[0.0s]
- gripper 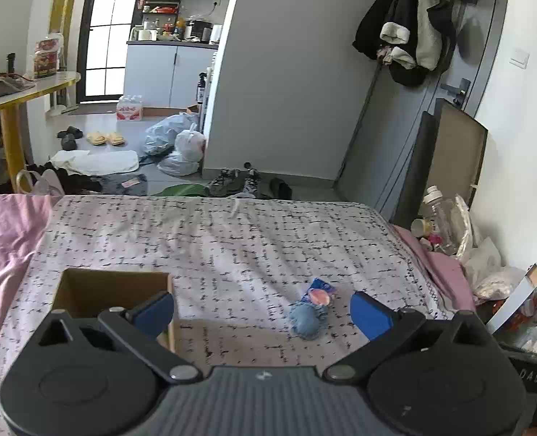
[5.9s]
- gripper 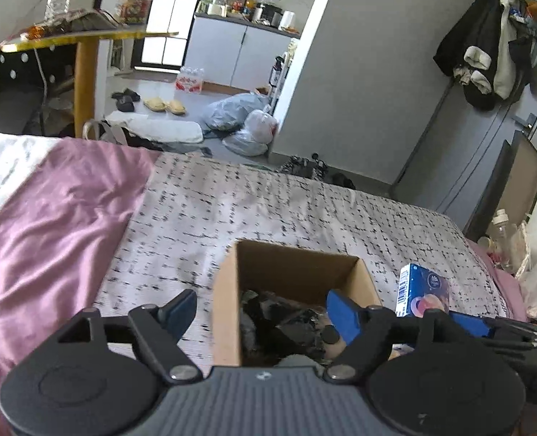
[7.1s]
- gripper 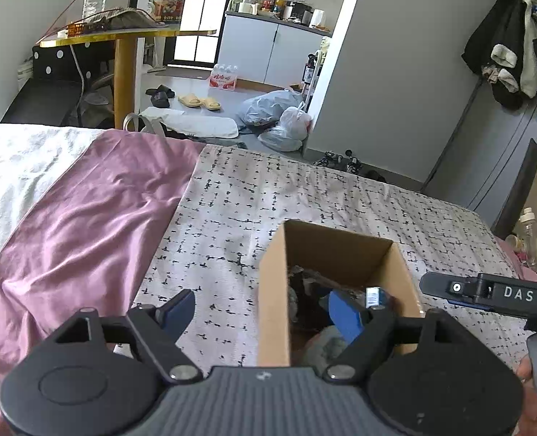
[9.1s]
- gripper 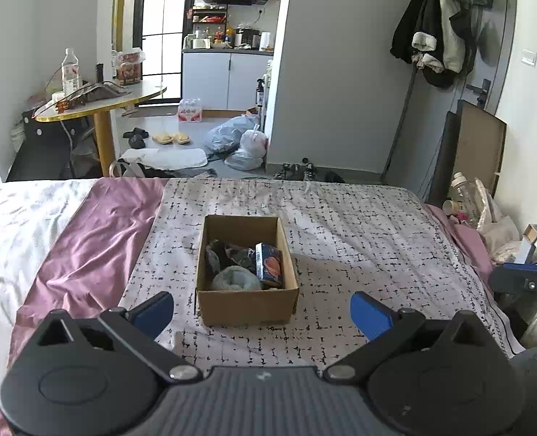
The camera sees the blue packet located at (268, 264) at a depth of 477 mm.
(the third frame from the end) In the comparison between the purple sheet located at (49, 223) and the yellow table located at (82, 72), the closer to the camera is the purple sheet.
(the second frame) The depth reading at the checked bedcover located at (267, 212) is 482 mm.
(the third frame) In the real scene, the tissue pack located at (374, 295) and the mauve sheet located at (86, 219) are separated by 419 mm, point to point.
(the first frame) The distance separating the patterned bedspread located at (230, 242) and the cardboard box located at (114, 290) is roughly 276 mm.
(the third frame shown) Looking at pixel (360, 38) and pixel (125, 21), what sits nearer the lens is pixel (125, 21).
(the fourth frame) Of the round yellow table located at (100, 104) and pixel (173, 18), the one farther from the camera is pixel (173, 18).
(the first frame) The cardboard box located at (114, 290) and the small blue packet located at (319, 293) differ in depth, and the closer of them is the cardboard box.
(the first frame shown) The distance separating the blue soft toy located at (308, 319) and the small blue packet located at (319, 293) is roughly 66 mm.
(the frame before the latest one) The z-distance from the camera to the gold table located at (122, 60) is 645 mm.
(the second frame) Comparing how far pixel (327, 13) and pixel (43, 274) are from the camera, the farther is pixel (327, 13).
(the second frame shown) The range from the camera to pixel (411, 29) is 1049 mm.
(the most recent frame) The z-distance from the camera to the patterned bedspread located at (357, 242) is 676 mm.
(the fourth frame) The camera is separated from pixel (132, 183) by 759 mm.
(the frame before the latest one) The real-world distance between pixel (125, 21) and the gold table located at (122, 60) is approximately 191 mm.
